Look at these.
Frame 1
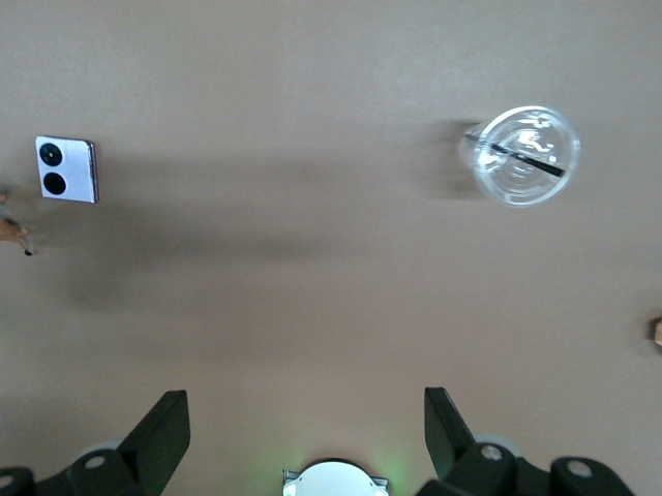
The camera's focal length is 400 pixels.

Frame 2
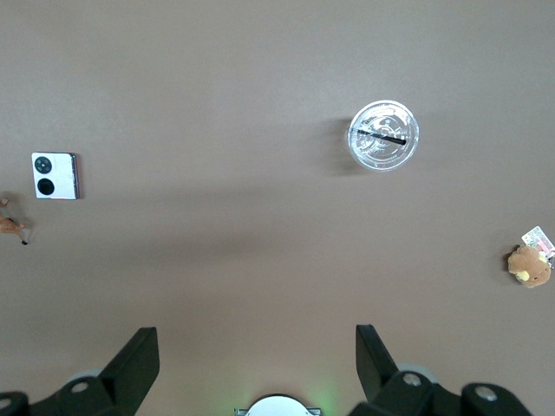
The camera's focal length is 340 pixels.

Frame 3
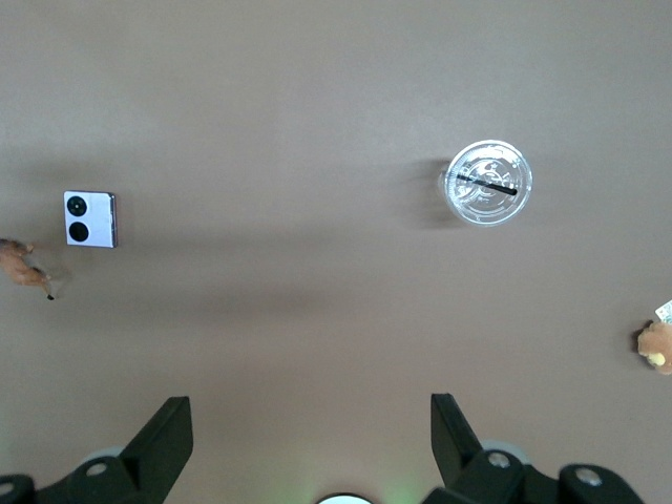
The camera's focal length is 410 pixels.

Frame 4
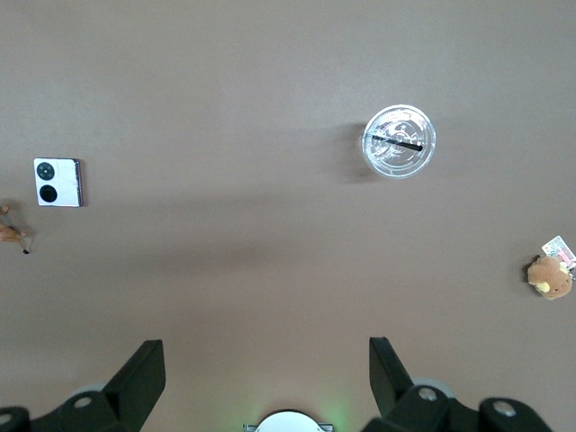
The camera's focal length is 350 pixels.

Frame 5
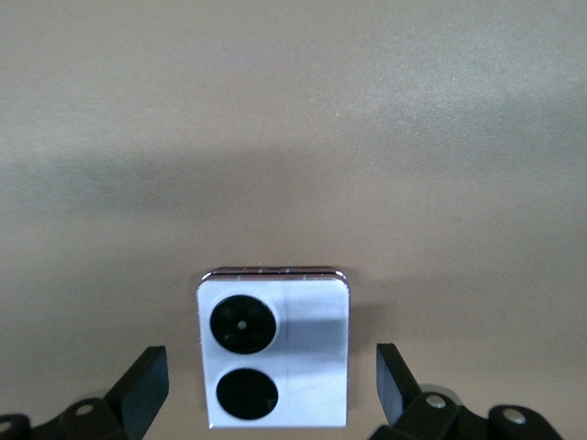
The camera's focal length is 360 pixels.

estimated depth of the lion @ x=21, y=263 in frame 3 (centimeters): 64
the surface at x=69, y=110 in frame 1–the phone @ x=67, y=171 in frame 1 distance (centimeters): 8
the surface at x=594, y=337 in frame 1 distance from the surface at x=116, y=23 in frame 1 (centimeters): 79
